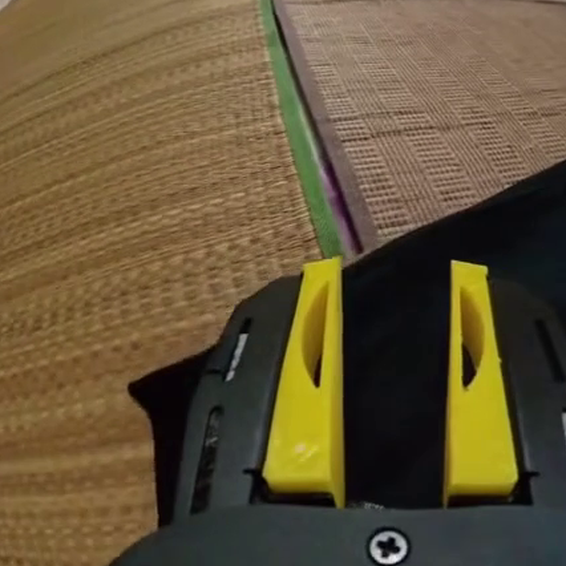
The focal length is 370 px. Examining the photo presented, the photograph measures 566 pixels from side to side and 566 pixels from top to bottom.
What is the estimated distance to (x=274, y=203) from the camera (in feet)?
0.993

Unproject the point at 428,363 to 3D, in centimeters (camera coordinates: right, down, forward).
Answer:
(8.4, 4.9, 21.0)

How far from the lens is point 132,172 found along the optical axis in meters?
0.351

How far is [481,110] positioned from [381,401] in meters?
0.333

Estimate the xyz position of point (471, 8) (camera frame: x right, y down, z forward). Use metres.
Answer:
(0.294, -0.485, 0.487)

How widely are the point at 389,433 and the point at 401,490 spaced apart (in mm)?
33

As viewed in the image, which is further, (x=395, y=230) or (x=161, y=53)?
(x=161, y=53)

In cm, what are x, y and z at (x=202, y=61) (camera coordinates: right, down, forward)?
(-11.9, -27.5, 43.9)

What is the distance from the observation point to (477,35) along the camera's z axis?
17.05 inches

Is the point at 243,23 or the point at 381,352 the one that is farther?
the point at 243,23

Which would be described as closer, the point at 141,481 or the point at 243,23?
the point at 141,481

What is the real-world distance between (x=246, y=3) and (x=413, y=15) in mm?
280

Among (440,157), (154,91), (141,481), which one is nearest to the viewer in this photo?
(141,481)

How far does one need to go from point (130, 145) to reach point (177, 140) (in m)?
0.055

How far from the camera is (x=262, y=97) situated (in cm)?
37.9

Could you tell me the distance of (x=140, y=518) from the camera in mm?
209

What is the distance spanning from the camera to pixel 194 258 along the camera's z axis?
0.289 metres

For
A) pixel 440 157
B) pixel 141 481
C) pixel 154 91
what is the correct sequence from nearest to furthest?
pixel 141 481 → pixel 440 157 → pixel 154 91

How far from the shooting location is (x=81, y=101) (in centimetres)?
44.6

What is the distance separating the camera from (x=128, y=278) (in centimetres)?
29.2

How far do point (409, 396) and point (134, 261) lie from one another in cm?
22.8

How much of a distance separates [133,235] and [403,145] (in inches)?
10.02

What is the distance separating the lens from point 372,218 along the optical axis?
29.1 centimetres
